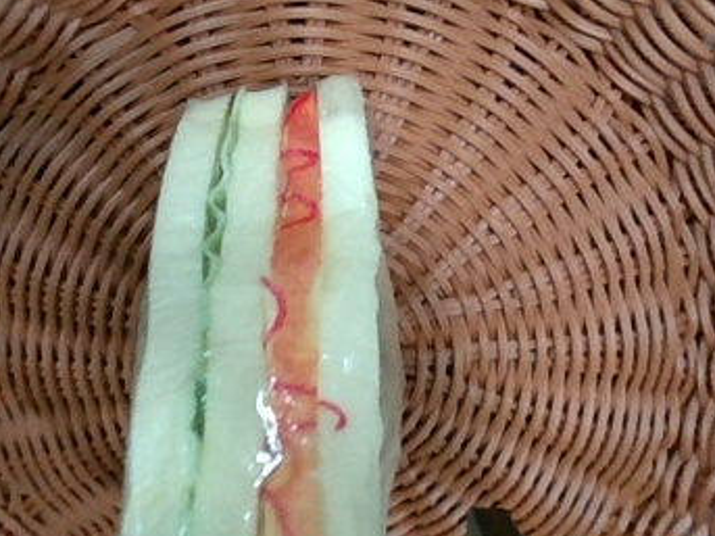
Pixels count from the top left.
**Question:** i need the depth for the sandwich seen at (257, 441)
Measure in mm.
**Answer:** 156 mm

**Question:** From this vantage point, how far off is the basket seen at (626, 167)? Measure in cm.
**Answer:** 22.7 cm

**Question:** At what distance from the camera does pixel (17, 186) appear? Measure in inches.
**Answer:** 8.9 in

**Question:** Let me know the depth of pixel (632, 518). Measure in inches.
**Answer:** 9.9 in

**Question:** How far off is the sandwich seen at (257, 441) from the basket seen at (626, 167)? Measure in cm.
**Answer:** 13.2 cm

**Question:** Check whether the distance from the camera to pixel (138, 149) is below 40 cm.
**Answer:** Yes

